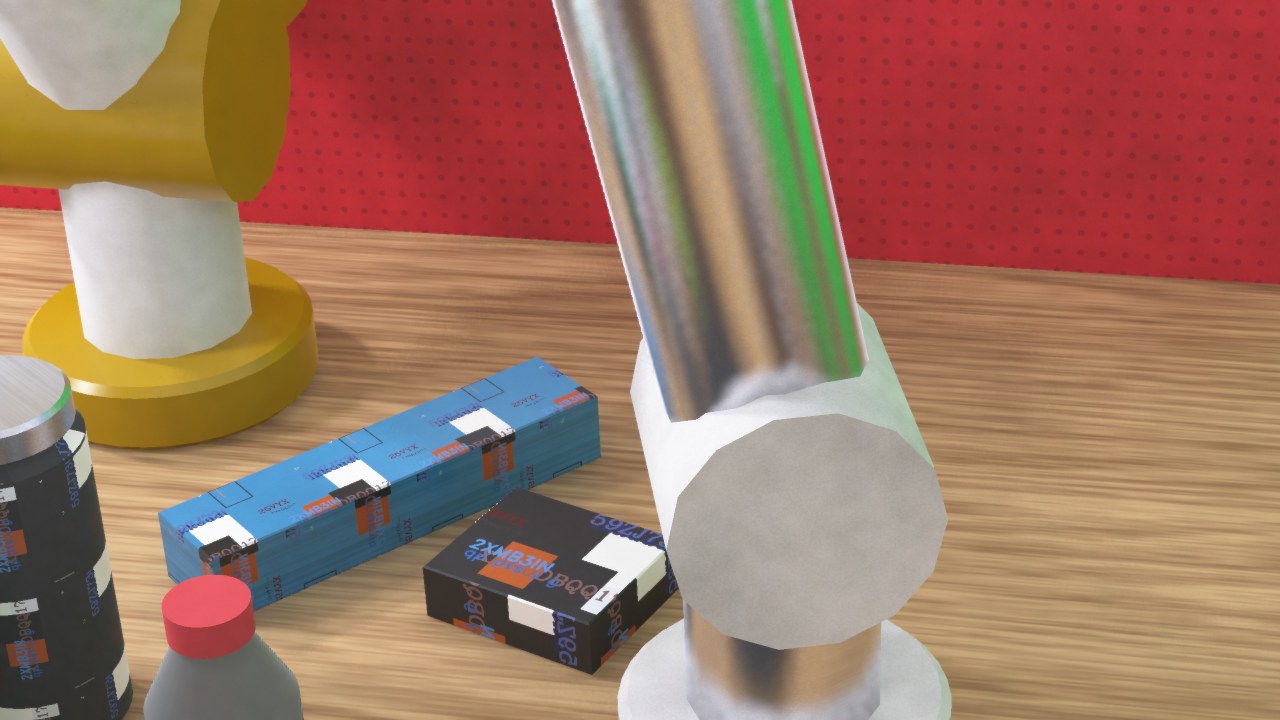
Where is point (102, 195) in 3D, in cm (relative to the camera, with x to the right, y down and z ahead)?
(-24.8, -7.6, 112.6)

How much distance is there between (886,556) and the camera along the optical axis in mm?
843

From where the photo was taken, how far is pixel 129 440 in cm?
115.8

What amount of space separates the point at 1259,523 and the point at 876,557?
303 mm

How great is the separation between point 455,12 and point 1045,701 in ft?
1.663

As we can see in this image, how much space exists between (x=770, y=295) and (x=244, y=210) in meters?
0.620

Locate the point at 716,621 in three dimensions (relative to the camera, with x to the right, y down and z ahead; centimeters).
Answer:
(2.7, 9.1, 84.9)

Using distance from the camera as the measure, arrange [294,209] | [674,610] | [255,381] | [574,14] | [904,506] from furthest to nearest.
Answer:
[294,209], [255,381], [674,610], [904,506], [574,14]

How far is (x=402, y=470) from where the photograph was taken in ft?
3.531

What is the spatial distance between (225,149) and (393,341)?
174mm

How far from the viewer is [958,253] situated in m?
1.289

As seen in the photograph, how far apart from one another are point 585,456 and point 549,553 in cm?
11.1

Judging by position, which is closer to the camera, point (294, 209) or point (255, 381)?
point (255, 381)

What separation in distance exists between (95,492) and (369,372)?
0.959 ft

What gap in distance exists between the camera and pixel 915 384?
119.0 centimetres

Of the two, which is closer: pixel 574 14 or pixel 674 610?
pixel 574 14

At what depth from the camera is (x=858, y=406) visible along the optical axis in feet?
2.698

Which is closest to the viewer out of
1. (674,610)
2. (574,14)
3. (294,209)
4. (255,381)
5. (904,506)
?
(574,14)

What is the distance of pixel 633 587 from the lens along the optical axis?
101.4 cm

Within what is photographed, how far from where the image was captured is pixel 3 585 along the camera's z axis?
0.919 metres

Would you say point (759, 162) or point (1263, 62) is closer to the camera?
point (759, 162)

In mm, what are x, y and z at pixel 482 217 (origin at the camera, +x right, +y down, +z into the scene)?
(-86, -78, 1335)

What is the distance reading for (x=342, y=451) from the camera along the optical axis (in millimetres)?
1091
